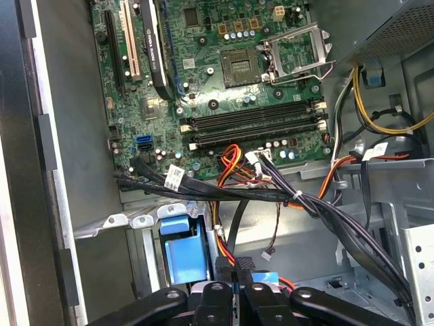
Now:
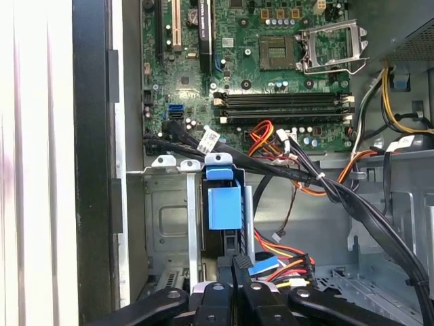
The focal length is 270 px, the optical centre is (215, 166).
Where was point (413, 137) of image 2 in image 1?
[386, 144]
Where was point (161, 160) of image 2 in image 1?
[112, 220]
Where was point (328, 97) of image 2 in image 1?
[300, 105]
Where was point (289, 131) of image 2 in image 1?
[263, 148]
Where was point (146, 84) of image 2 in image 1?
[111, 119]
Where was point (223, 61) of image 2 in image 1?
[185, 84]
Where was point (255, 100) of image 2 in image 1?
[224, 119]
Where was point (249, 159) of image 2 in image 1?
[219, 189]
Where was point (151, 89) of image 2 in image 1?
[116, 123]
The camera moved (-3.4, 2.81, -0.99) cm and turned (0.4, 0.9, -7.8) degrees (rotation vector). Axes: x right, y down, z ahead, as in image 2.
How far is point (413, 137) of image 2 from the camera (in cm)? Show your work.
Same point in image 1: (386, 144)
Lens distortion: small
With the camera's turn undone = (386, 144) rotated by (-0.4, -0.9, 7.8) degrees = (381, 169)
Disparity in x = 381 - 413 = -32 px
Pixels from centre = 381 - 215 = 166 px
Depth = (focal length · move right - pixels from centre · move ahead) / disparity = (270 · (-3.4) - 166 · (-0.99)) / (-32) = (-918 - (-164.34)) / (-32) = -753.66 / (-32) = 23.6 cm
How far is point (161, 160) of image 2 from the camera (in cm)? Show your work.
Same point in image 1: (112, 220)
Lens distortion: small
With the camera's turn undone = (112, 220) rotated by (-0.4, -0.9, 7.8) degrees = (100, 207)
Disparity in x = 100 - 161 = -61 px
Pixels from centre = 100 - 215 = -115 px
Depth = (focal length · move right - pixels from centre · move ahead) / disparity = (270 · (-3.4) - (-115) · (-0.99)) / (-61) = (-918 - 113.85) / (-61) = -1031.85 / (-61) = 16.9 cm
